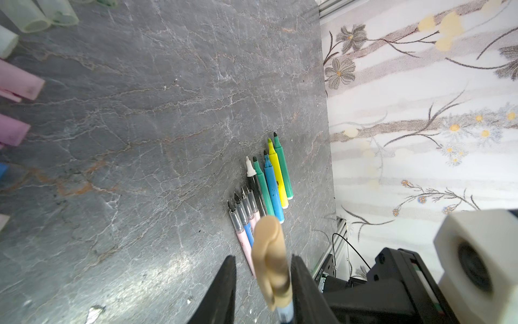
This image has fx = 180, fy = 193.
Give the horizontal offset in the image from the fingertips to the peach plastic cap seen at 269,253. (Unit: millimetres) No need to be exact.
Right 2 millimetres
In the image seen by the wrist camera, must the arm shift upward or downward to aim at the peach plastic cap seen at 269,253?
Up
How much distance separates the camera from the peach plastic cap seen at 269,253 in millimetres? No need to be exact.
About 71 millimetres
